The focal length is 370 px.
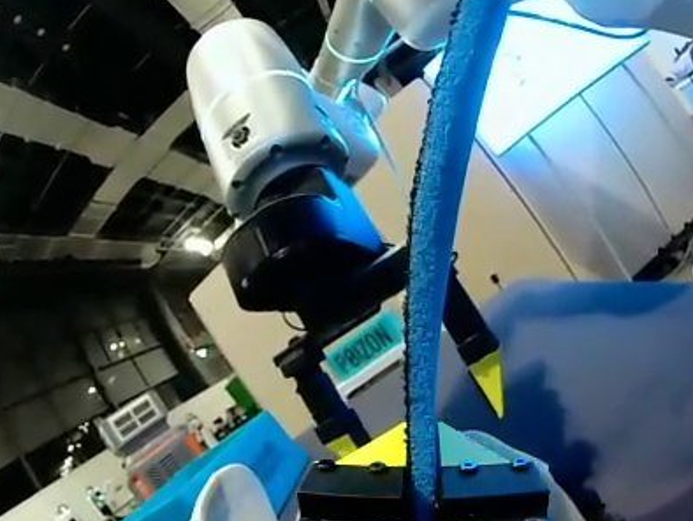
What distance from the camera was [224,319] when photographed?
2.771 meters

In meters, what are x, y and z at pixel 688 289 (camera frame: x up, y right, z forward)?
(-0.025, 0.343, 0.258)

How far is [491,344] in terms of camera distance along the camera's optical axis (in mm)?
185

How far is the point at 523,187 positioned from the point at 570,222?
359mm

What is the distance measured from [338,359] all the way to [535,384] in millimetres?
1540

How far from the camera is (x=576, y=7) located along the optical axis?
15.47 inches

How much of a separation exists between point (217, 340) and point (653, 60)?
4034mm

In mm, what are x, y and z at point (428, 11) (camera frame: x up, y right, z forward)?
(259, 69, 316)

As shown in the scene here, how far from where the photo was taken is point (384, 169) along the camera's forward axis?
7.277 ft

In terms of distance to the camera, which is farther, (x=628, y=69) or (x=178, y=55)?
(x=178, y=55)

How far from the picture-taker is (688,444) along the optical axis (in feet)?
0.421

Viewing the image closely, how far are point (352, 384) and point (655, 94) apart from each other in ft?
9.205

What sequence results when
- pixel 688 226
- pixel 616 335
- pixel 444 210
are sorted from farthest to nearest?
1. pixel 688 226
2. pixel 616 335
3. pixel 444 210

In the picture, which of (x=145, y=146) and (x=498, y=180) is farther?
(x=145, y=146)

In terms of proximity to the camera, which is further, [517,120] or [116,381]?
[116,381]

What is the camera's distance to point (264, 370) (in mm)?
2697

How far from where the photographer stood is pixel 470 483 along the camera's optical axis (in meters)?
0.071

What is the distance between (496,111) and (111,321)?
24.975 ft

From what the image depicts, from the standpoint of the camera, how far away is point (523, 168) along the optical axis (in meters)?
1.938

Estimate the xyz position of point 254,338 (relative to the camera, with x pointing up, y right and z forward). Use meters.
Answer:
(-0.571, -0.709, 2.705)

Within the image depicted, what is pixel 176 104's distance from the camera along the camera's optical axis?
181.62 inches

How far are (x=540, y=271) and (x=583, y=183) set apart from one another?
0.630 metres

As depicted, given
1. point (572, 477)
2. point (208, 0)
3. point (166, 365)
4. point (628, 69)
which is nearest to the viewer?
point (572, 477)
